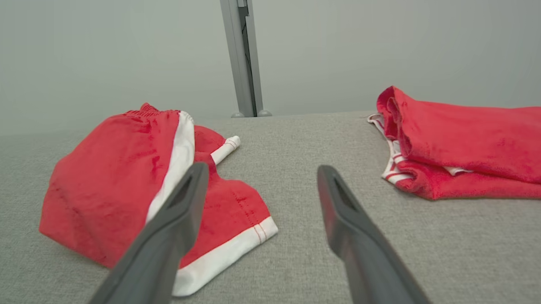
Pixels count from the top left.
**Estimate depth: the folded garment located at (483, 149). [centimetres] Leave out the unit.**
24.9

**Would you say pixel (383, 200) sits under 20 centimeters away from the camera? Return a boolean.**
false

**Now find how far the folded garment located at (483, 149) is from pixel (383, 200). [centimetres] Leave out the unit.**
10.5

